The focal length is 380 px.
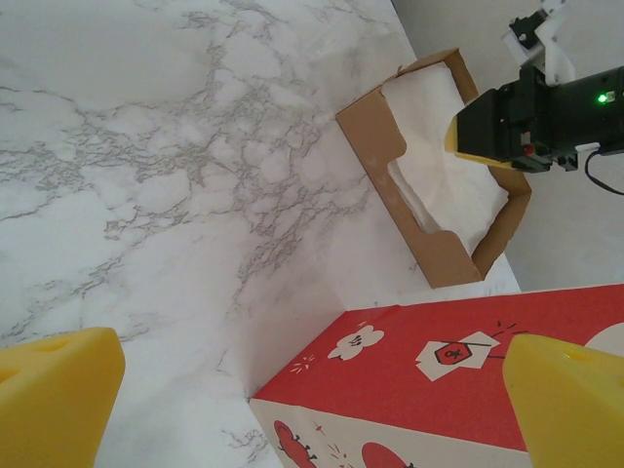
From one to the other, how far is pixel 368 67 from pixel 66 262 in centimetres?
35.8

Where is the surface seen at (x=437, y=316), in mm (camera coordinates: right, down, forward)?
(76, 51, 229)

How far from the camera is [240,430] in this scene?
24.2 cm

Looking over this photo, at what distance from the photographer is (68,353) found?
76 mm

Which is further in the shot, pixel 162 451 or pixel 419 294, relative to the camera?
pixel 419 294

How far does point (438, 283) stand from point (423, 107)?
0.193 m

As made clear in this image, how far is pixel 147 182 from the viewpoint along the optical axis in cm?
24.4

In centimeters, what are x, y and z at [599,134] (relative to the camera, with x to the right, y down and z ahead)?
(21.1, -7.2, 27.6)

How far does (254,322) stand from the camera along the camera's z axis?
0.267m

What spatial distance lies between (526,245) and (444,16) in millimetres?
353

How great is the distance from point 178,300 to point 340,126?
22.7cm

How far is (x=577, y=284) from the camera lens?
21.35 inches

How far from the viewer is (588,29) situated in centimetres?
43.8

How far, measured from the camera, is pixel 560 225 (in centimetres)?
53.0

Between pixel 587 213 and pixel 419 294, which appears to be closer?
pixel 419 294

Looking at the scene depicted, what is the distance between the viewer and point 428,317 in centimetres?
23.3

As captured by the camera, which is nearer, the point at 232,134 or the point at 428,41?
the point at 232,134
